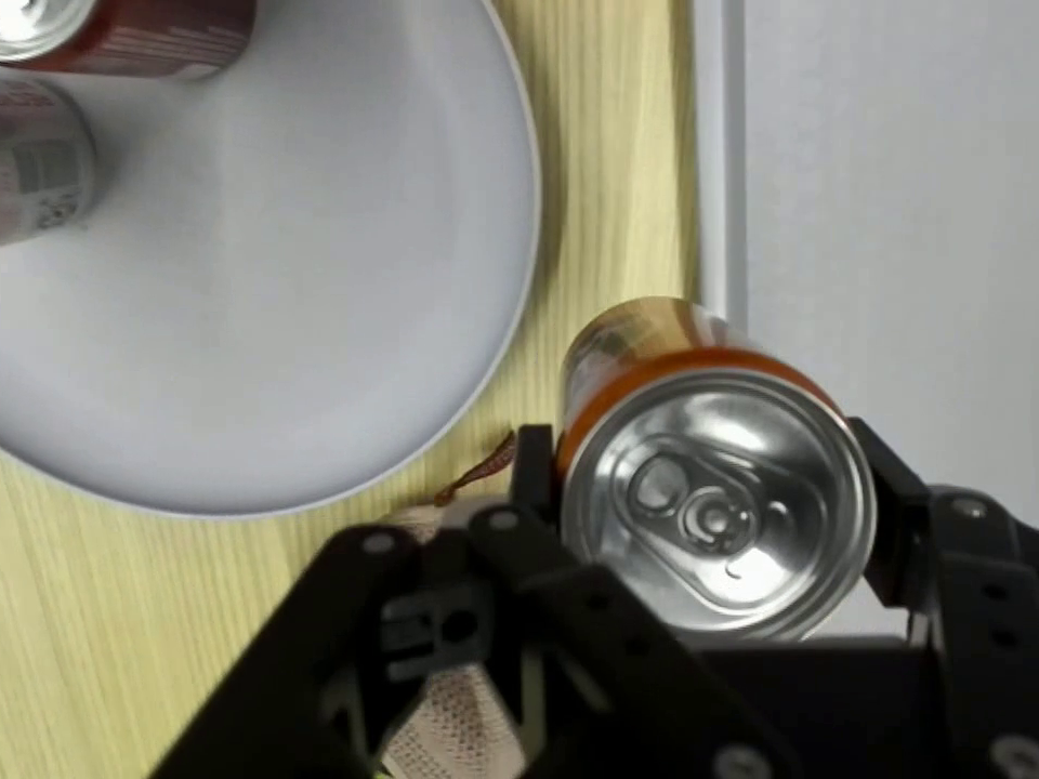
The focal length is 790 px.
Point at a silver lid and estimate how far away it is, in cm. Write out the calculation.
Position in the image: (718, 501)
Opposite edges: (611, 410), (848, 592)
Apparent span = √((848 - 611)² + (592 - 410)²) = 299 px
Real span ≈ 5.3 cm
Distance from the camera = focal length × real span / apparent span = 790 × 5.3 / 299 = 14.0 cm
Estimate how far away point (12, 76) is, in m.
0.27
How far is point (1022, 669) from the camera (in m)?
0.08
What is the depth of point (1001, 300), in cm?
31.5
